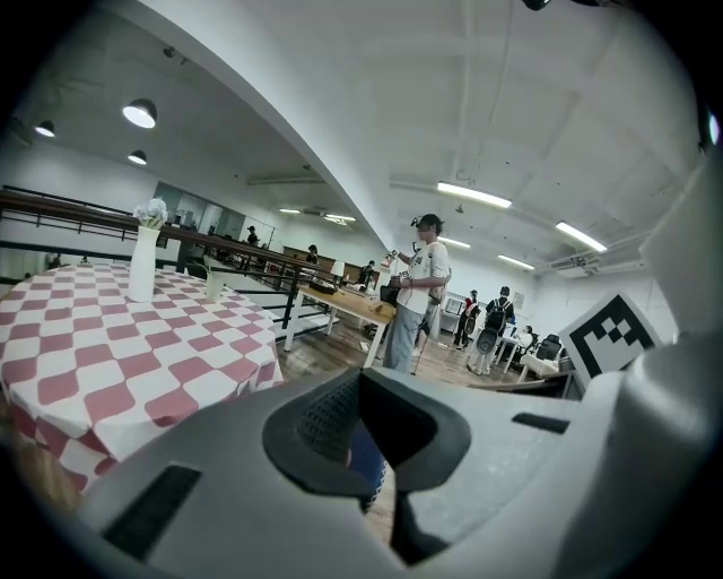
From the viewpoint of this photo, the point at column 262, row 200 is 5.58 m away.
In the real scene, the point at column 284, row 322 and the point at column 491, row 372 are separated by 3.97 m, point to point.
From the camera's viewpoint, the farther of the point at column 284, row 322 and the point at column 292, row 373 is the point at column 284, row 322.
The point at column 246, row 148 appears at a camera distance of 3.20 m.
